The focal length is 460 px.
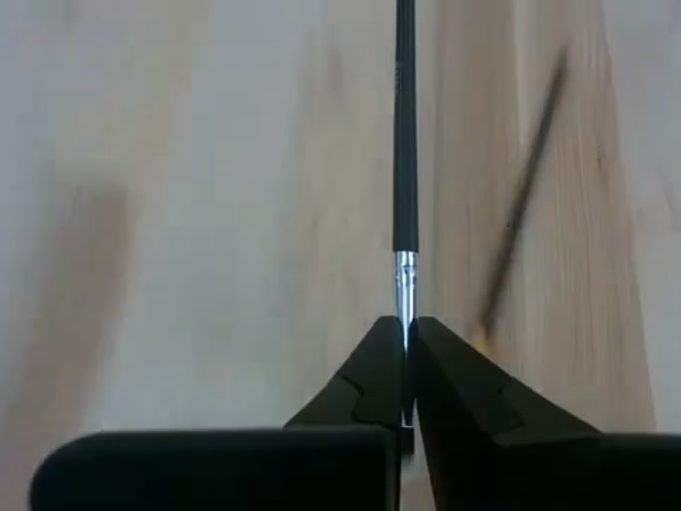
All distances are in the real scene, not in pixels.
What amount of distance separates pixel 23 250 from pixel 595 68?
220 millimetres

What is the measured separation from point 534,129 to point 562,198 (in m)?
0.030

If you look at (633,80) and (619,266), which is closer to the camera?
(619,266)

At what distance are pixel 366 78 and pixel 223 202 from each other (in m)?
0.072

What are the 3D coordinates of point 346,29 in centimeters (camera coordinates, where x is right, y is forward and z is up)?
(0.3, 18.3, 9.0)

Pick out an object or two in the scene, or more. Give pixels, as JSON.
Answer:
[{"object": "thin dark paintbrush", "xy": [403, 156]}]

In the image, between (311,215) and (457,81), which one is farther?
(457,81)

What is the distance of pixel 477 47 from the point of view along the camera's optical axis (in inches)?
7.23

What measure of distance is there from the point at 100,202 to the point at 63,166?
0.018 metres

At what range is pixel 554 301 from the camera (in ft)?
0.492

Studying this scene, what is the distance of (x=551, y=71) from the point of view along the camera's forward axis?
0.182 metres

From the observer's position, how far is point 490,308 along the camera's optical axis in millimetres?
148

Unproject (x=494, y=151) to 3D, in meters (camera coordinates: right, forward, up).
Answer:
(0.058, 0.168, 0.039)

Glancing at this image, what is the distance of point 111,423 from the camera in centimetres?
13.2

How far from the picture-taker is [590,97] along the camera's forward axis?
17.9 centimetres

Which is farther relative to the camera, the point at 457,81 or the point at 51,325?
the point at 457,81

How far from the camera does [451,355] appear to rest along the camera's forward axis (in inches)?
3.24

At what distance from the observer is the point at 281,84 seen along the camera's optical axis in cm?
17.2
